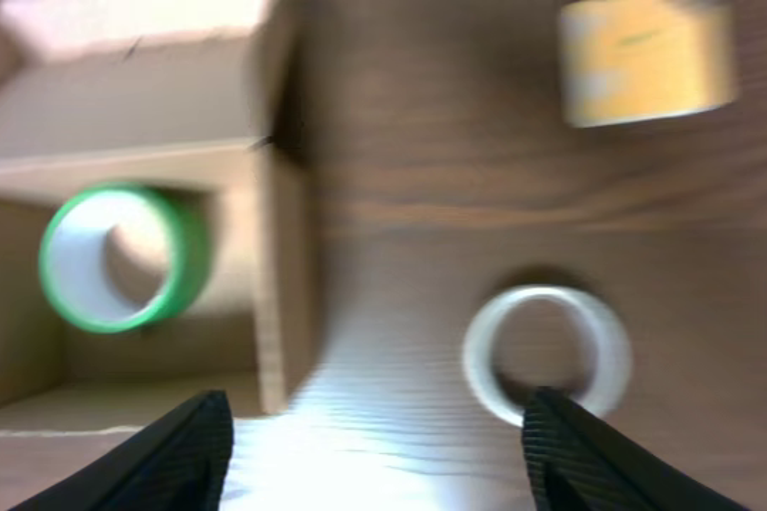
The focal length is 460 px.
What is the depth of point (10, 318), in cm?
28.7
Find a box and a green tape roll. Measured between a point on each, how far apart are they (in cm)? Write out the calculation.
Box: pixel (149, 115), depth ≈ 25.3 cm
Green tape roll: pixel (87, 298), depth ≈ 30.1 cm
Difference in the image plane ≈ 12.4 cm
Depth difference = 30.1 - 25.3 = 4.8 cm
Total distance = √(difference in the image plane² + depth difference²) = √(12.4² + 4.8²) = 13.3 cm
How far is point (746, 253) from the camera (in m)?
0.301
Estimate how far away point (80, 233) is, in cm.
30.9
